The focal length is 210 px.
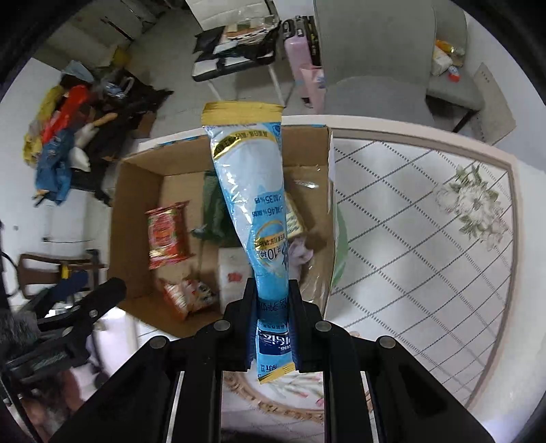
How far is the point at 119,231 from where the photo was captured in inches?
11.23

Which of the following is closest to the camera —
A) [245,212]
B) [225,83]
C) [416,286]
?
[245,212]

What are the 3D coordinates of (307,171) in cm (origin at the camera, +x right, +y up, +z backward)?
(6.0, 9.9, -33.6)

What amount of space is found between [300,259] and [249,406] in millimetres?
354

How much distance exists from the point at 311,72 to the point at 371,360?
3.244ft

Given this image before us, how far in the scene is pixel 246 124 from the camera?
8.3cm

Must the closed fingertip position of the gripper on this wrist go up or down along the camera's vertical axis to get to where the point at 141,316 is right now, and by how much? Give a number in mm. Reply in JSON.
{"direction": "down", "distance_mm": 91}

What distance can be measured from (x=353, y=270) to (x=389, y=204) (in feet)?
0.406

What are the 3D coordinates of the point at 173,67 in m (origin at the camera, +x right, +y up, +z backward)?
(-0.988, 1.656, -1.464)

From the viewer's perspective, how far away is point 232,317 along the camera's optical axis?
8.7 centimetres

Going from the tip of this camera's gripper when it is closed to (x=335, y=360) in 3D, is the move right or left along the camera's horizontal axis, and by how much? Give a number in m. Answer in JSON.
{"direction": "right", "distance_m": 0.020}

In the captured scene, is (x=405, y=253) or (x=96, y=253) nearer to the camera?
(x=405, y=253)

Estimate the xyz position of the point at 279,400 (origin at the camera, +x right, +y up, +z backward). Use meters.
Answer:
(0.018, -0.343, -0.325)

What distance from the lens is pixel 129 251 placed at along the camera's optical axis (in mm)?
307

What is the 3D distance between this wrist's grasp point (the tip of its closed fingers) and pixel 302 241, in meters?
0.168

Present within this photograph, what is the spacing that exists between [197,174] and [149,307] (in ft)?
0.845

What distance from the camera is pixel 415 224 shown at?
0.954 ft

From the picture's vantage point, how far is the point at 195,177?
14.84 inches

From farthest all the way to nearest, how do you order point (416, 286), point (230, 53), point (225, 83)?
point (225, 83) > point (230, 53) > point (416, 286)

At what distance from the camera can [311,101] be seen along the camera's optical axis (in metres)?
0.911

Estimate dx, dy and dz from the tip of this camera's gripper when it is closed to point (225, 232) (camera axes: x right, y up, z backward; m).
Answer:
(-0.073, 0.034, -0.193)

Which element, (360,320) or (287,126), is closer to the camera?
(287,126)

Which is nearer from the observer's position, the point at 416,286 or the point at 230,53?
the point at 416,286

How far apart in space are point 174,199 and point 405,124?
471 millimetres

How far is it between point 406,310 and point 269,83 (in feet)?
4.787

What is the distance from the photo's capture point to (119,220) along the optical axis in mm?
285

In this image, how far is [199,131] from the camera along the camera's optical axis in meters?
0.407
